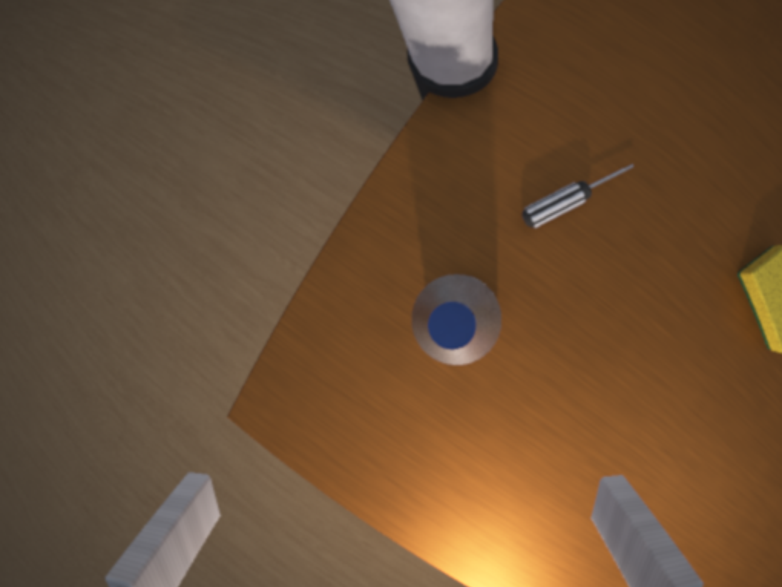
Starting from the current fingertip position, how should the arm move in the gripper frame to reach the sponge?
Right 0.364 metres, then up 0.025 metres, then forward 0.231 metres
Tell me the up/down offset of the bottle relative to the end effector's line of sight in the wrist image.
Up 0.011 metres
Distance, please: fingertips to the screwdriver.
0.333 metres
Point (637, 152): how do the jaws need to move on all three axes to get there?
Right 0.221 metres, then up 0.153 metres, then forward 0.301 metres
